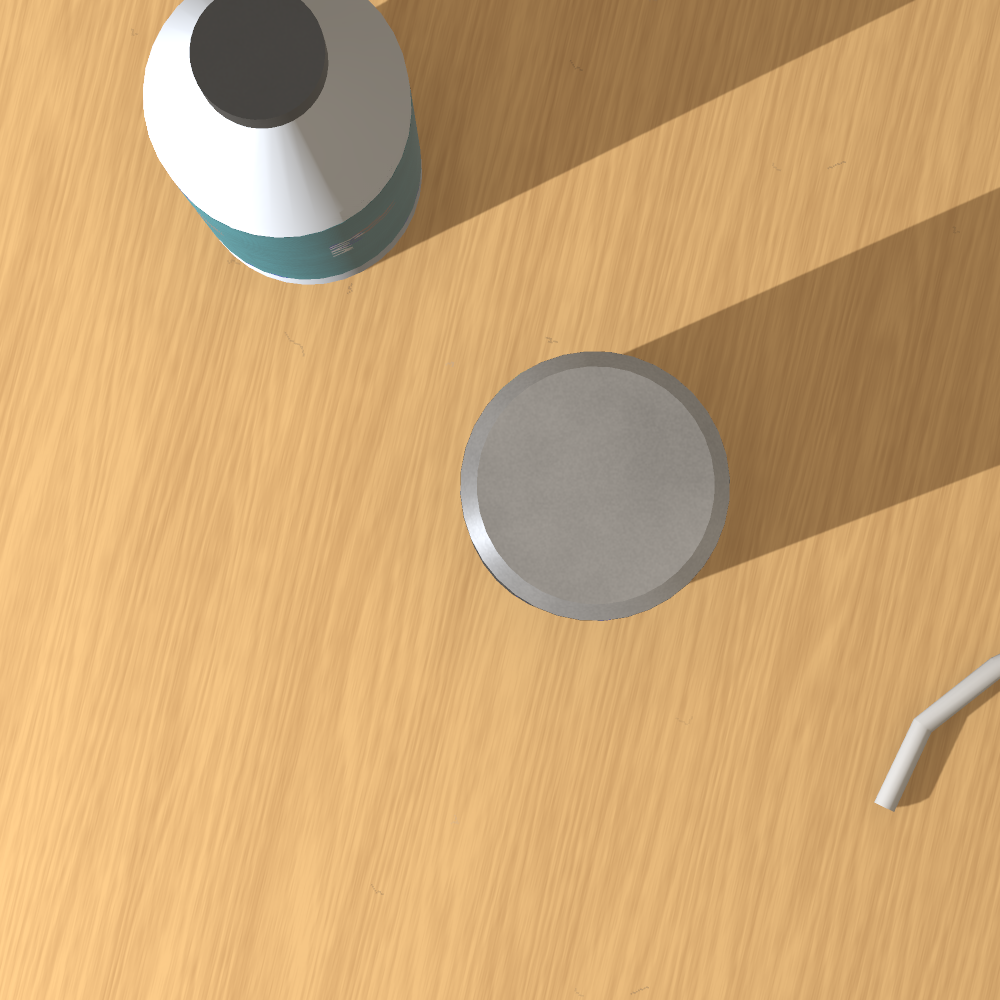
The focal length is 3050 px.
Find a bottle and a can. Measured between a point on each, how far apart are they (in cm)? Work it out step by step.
Bottle: pixel (288, 131), depth: about 69.6 cm
Can: pixel (594, 486), depth: about 74.1 cm
Gap in the image plane: about 10.8 cm
Depth gap = 74.1 - 69.6 = 4.5 cm
Distance = sqrt(gap in the image plane^2 + depth gap^2) = sqrt(10.8^2 + 4.5^2) = 11.7 cm
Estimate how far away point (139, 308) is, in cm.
86.5
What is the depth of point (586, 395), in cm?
74.2
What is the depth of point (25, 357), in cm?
86.4
